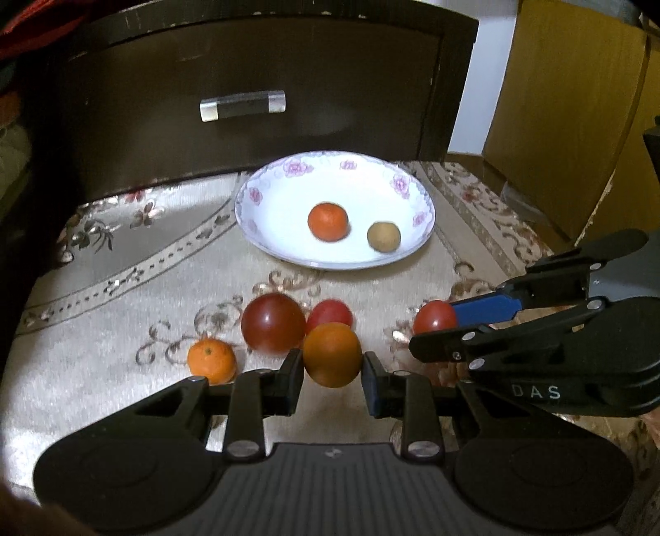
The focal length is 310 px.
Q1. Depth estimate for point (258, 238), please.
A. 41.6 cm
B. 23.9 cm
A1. B

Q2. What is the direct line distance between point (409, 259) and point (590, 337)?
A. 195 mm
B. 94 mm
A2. A

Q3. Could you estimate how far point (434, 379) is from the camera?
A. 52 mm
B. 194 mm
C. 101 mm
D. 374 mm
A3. B

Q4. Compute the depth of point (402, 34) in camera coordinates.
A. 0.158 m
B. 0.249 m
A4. B

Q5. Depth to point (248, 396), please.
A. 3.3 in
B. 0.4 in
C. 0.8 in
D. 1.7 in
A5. A

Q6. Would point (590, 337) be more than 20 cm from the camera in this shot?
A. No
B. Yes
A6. A

